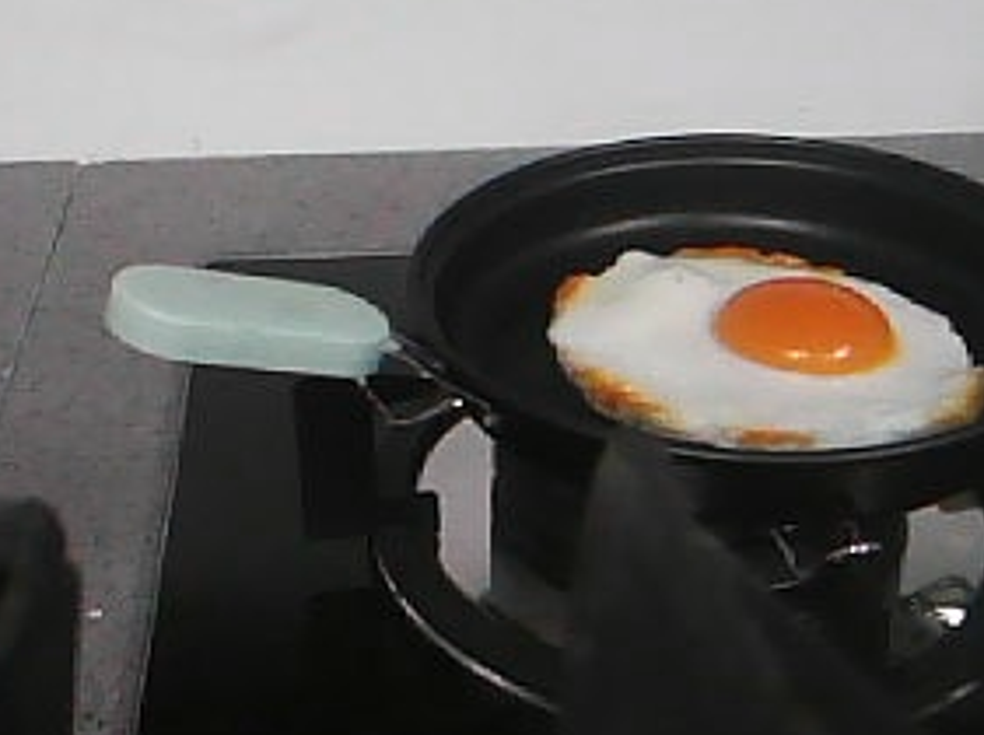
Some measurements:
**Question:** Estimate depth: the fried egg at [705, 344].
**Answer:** ~42.9 centimeters

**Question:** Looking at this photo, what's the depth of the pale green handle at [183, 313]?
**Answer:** ~36.5 centimeters

